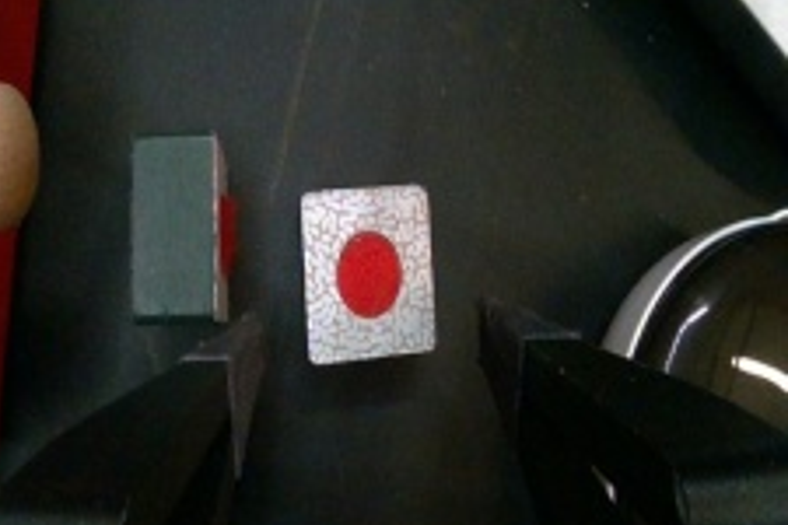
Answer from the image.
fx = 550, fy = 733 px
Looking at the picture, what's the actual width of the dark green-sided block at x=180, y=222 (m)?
0.022m
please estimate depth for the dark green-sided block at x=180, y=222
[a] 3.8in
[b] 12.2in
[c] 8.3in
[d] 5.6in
d
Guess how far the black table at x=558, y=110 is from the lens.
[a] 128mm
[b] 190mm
b
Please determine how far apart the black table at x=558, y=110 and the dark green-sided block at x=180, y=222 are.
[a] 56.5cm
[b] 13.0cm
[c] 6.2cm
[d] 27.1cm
b
